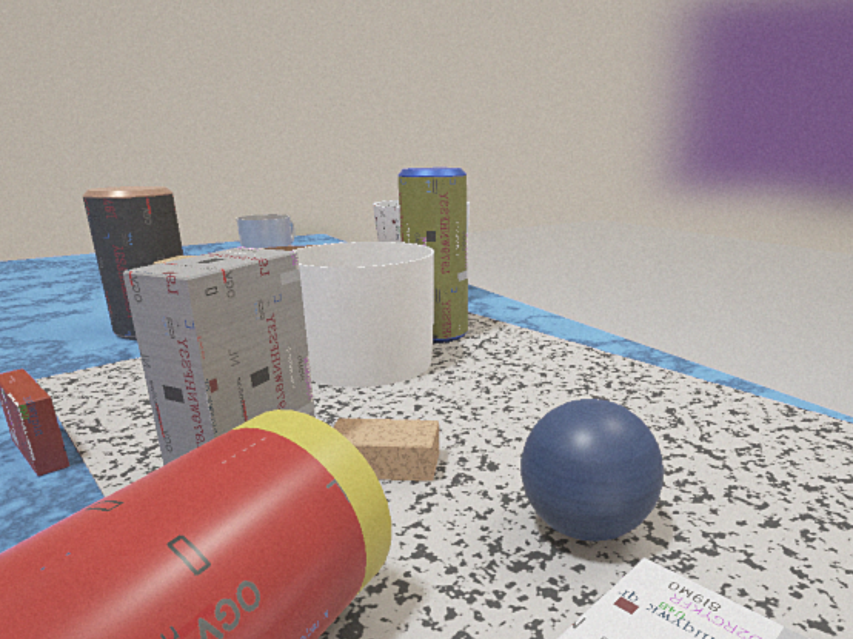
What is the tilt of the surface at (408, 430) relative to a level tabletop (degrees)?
0
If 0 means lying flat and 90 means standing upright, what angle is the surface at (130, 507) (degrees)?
1
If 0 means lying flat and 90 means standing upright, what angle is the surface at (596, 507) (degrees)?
90
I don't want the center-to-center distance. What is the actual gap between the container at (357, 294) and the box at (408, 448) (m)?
0.086
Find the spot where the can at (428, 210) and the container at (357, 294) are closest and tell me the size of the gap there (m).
0.006
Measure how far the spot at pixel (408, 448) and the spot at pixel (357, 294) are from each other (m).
0.132
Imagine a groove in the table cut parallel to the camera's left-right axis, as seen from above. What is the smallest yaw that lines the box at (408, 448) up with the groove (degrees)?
8
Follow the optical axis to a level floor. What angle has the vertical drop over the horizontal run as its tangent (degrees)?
16
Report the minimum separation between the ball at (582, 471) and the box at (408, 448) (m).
0.049
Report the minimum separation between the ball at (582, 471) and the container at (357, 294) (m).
0.162
